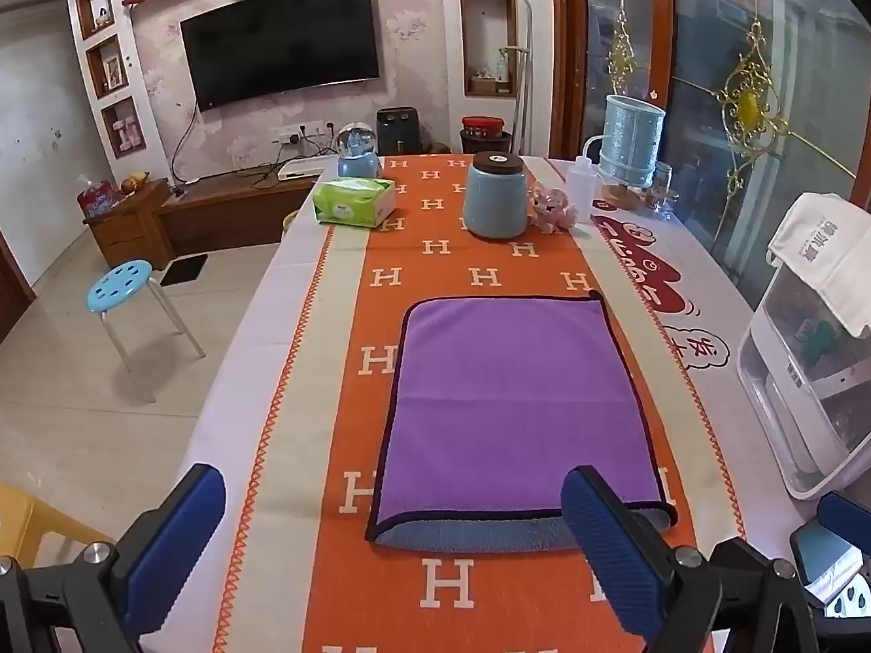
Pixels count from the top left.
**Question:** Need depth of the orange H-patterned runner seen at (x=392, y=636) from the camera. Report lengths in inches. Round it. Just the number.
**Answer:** 11

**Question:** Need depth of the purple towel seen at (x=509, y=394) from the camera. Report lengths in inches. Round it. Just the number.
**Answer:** 17

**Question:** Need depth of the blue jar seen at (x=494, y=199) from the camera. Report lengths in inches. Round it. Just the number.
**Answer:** 24

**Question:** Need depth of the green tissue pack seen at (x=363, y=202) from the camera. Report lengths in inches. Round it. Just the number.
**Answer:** 27

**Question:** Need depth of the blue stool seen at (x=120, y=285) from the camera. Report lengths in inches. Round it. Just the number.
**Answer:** 50

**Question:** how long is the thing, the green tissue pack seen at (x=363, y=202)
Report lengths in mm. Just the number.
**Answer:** 161

